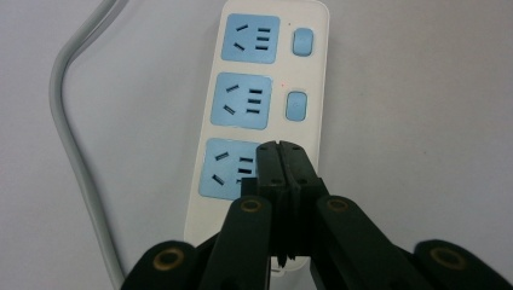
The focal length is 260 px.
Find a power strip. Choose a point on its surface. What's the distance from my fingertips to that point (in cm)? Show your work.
Where the fingertips would meet: pixel (278, 162), depth ~ 11.4 cm
Power strip: pixel (266, 86), depth ~ 15.9 cm
Ahead = object depth - fingertip depth = 15.9 - 11.4 = 4.5 cm
Right of the fingertips ~ -0.3 cm
Down from the fingertips ~ -4.3 cm
Straight-line distance = sqrt(ahead**2 + right**2 + down**2) = sqrt(4.5**2 + (-0.3)**2 + (-4.3)**2) = 6.2 cm
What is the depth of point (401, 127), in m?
0.179
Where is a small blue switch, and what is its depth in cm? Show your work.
Location: (297, 99)
Opposite edges: (295, 120), (297, 92)
Size in the image = sqrt((297 - 295)**2 + (120 - 92)**2) = 28 px
Actual size ~ 1.7 cm
Distance from the camera = focal length * actual size / size in the image = 260 * 1.7 / 28 = 15.8 cm
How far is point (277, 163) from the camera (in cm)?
9.4
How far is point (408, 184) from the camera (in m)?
0.171
